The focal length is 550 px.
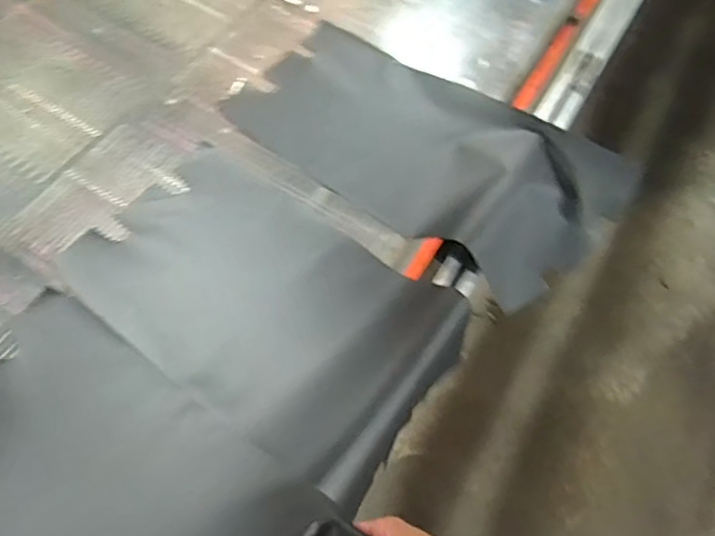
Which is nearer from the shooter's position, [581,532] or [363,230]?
[363,230]

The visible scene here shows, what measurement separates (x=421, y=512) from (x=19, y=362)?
109.6 centimetres

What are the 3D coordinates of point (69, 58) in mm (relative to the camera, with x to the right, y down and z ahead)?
(-533, -385, 992)

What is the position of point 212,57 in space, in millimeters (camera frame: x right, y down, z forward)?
(-281, -402, 1062)

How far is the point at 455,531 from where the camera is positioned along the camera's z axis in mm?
1433

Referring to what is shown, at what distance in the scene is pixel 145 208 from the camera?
0.857 metres

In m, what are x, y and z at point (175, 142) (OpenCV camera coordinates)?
(-0.316, -0.216, 0.938)

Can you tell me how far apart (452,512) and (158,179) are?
44.94 inches

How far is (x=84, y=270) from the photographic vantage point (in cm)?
77.3

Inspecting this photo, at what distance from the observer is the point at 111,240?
0.812 meters

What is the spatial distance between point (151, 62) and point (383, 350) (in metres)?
0.708

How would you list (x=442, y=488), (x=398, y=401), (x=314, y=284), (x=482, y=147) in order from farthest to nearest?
(x=442, y=488)
(x=482, y=147)
(x=314, y=284)
(x=398, y=401)

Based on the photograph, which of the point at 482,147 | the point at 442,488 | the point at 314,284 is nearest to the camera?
the point at 314,284

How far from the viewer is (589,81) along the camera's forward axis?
44.06 inches

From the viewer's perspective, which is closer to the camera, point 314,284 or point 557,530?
point 314,284

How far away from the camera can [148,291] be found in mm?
777

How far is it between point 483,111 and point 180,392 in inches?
27.74

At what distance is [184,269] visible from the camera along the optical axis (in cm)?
81.1

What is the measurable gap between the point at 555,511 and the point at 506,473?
166 mm

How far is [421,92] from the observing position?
3.446ft

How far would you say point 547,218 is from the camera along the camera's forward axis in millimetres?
934

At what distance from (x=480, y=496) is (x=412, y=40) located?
115.3cm

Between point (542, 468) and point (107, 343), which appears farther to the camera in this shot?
point (542, 468)
